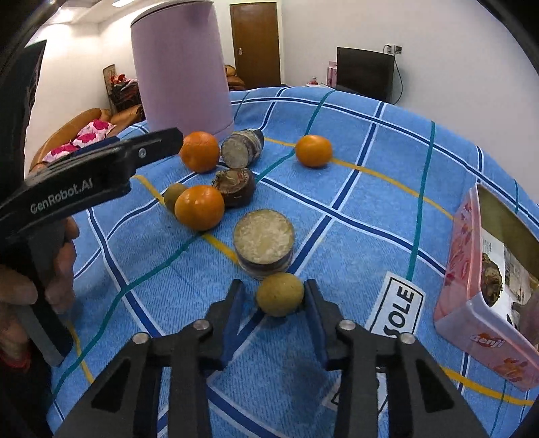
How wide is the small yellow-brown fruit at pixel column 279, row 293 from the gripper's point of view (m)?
0.028 metres
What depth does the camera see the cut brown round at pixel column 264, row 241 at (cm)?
11.6 centimetres
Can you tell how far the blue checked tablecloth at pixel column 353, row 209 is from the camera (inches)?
6.8 inches
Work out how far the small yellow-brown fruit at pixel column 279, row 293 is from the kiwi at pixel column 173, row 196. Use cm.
12.6 centimetres
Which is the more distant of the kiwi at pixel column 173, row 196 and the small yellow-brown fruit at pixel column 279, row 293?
the kiwi
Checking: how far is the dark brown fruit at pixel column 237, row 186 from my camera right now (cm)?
16.8 centimetres
